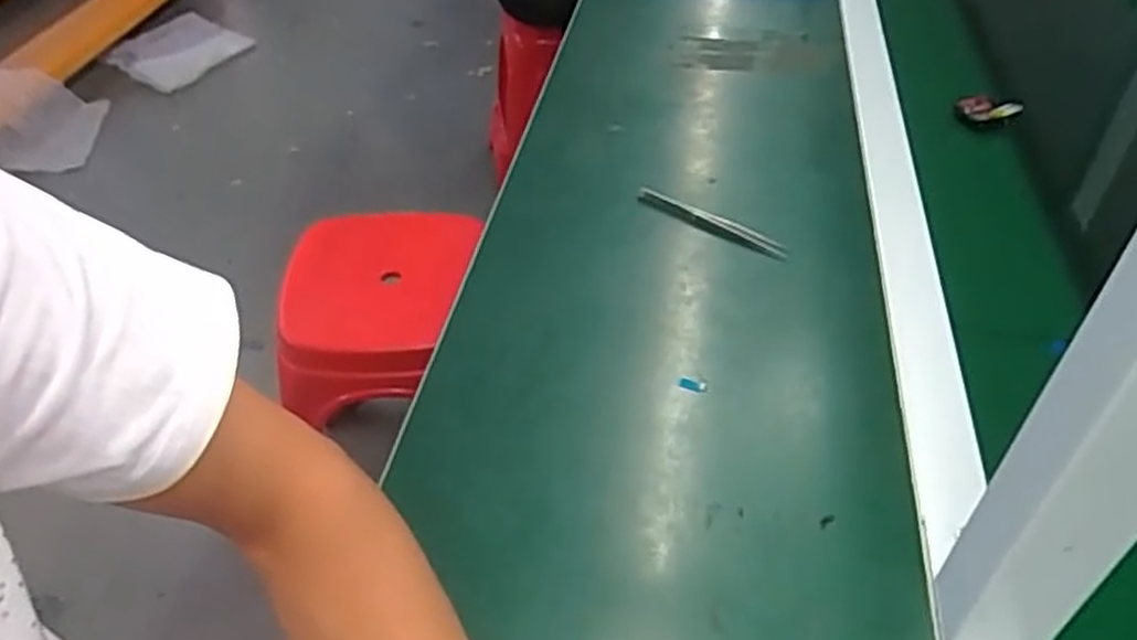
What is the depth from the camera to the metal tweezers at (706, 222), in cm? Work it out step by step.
Opposite edges: (639, 189), (787, 254)
Actual size across the view ≈ 12.6 cm
Size in the image = √((787 − 639)² + (254 − 189)²) = 162 px
Focal length ≈ 840 px
Distance from the camera = focal length × actual size / size in the image = 840 × 12.6 / 162 = 65.3 cm
